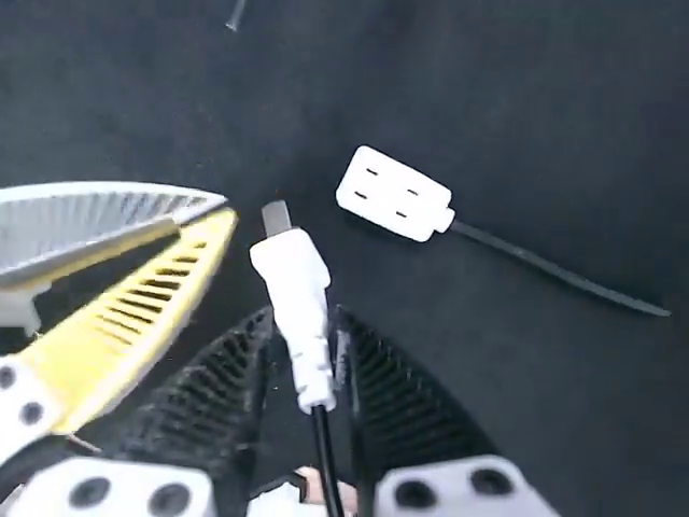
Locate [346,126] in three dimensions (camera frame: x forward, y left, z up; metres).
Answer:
(0.235, -0.004, 0.060)

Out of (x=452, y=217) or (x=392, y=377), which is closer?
(x=392, y=377)

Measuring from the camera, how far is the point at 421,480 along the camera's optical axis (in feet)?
0.247

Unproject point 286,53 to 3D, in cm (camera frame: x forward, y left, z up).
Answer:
(22.8, 2.4, 9.2)

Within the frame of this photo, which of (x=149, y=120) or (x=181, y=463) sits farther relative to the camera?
(x=149, y=120)

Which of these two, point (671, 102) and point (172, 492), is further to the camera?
point (671, 102)

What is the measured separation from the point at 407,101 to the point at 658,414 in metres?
0.212

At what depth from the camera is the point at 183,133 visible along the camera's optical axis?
0.238m

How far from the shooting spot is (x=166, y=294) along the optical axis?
0.426 feet

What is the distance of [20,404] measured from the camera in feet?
0.371

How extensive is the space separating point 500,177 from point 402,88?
63 mm

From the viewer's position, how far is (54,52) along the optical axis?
0.759 feet

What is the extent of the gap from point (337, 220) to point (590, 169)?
0.123m

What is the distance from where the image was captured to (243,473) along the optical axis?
0.089 metres

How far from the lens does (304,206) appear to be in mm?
244

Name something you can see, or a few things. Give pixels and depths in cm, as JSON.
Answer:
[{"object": "plug", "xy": [296, 312], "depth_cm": 13.1}]

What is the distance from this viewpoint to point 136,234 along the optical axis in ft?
0.425

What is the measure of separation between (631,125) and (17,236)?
9.76 inches
